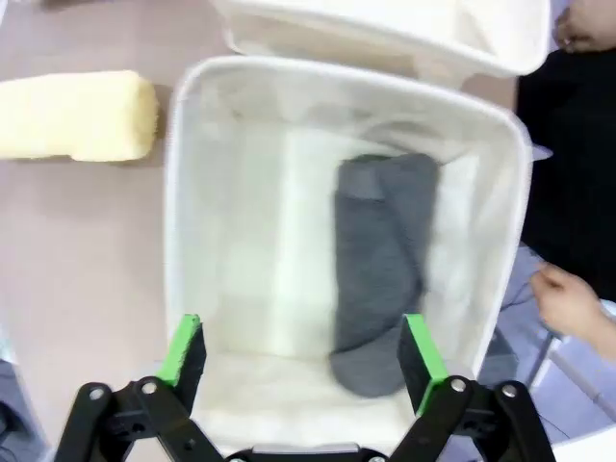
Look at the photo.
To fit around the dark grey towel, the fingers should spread 0.070 metres.
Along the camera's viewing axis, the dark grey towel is 0.246 metres out.
